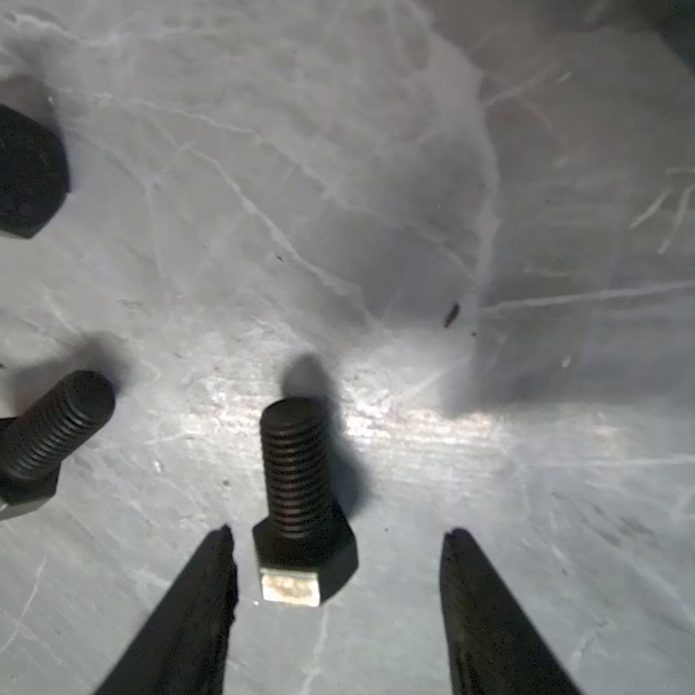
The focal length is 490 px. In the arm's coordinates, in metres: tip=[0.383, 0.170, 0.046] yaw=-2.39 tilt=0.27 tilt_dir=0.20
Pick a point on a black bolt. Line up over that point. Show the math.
Black bolt: pixel (305, 495)
Where the gripper would land: (360, 450)
Offset right in the image ≈ -0.011 m
Offset up in the image ≈ -0.002 m
Image right, in the arm's axes = (cos(yaw), sin(yaw)) = (cos(-2.39), sin(-2.39)) = (-0.731, -0.683)
Image up, in the arm's axes = (-sin(yaw), cos(yaw)) = (0.683, -0.731)
Move = offset right × image right + offset up × image up = -0.011 × (-0.731, -0.683) + (-0.002) × (0.683, -0.731) = (0.007, 0.009) m
Target = tip + move = (0.383, 0.170) + (0.007, 0.009) = (0.390, 0.179) m
Length of the move = √(0.007² + 0.009²) = 0.011 m
Lined up before the move (within 0.02 m)? 0.011 < 0.02, so yes
